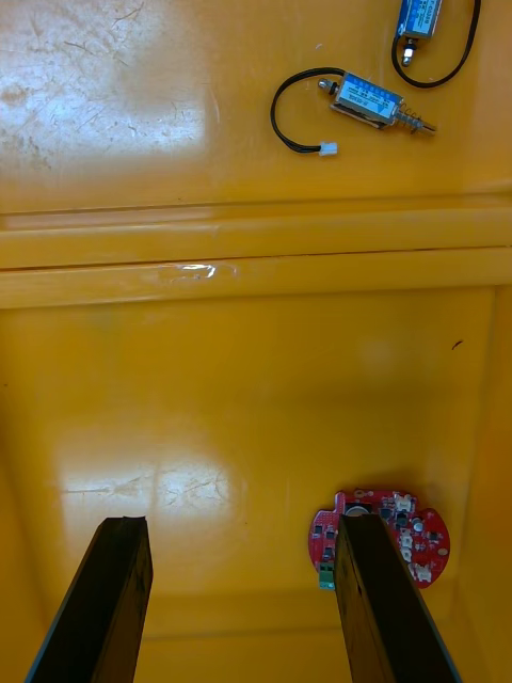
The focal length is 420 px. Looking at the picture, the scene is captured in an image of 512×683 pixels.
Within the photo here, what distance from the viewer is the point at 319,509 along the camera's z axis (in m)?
0.278

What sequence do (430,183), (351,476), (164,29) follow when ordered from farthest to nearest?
(351,476) → (430,183) → (164,29)

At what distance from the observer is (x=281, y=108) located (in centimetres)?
20.6

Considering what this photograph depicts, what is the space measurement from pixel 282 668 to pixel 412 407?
22.2cm

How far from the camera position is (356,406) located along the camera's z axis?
25.5 centimetres

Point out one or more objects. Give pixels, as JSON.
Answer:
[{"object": "spare circuit board", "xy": [395, 538]}]

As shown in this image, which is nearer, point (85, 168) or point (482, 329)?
point (85, 168)

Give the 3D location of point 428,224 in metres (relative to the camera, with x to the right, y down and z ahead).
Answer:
(0.070, -0.041, 0.161)

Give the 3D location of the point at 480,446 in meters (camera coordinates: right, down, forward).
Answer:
(0.147, 0.072, 0.260)

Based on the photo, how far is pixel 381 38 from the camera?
0.198 m

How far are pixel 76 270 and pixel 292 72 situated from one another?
14.1 cm

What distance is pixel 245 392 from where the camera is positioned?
25.2 cm

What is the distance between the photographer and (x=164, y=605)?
302 millimetres

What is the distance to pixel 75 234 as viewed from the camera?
0.161 metres

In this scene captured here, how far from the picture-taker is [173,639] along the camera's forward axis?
0.311 meters

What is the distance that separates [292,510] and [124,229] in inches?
8.34

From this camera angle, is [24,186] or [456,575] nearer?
[24,186]

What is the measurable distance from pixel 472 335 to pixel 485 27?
6.09 inches
